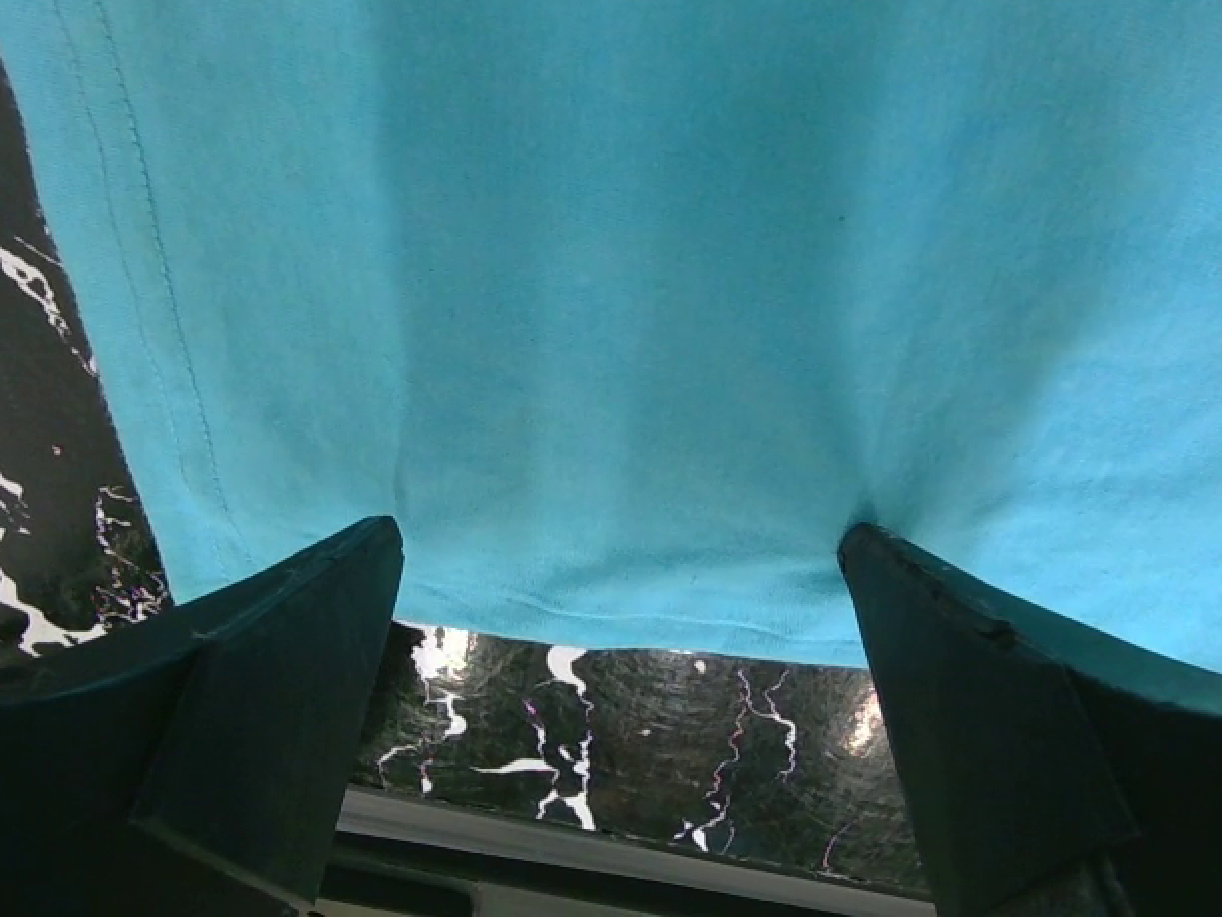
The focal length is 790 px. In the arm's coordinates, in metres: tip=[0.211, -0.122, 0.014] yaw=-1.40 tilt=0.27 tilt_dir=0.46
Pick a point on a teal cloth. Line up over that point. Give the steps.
Teal cloth: pixel (633, 273)
Where the gripper would land: (626, 520)
Error right in the picture ≈ 0.001 m
Error up in the picture ≈ 0.052 m
Picture right, in the arm's axes = (cos(yaw), sin(yaw)) = (cos(-1.40), sin(-1.40)) = (0.170, -0.985)
Picture up, in the arm's axes = (-sin(yaw), cos(yaw)) = (0.985, 0.170)
Move = error right × picture right + error up × picture up = 0.001 × (0.170, -0.985) + 0.052 × (0.985, 0.170) = (0.051, 0.008) m
Target = tip + move = (0.211, -0.122) + (0.051, 0.008) = (0.262, -0.114) m
Length of the move = √(0.051² + 0.008²) = 0.052 m
Lined up already (within 0.02 m)? 0.052 ≥ 0.02, so no
